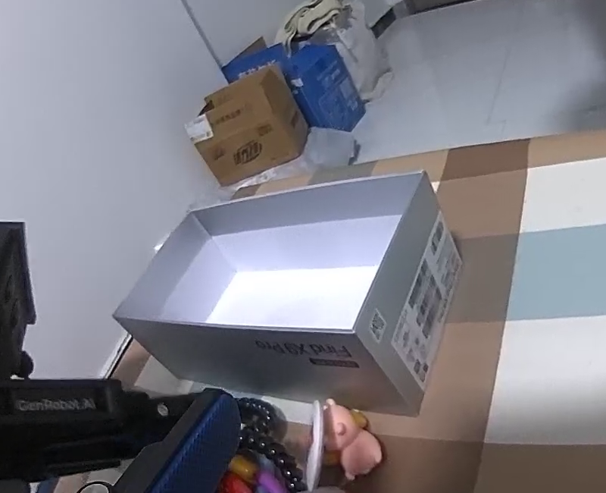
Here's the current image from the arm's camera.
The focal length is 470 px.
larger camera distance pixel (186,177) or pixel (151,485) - Pixel (186,177).
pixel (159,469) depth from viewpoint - 8 cm.
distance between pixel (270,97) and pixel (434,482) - 108 cm.
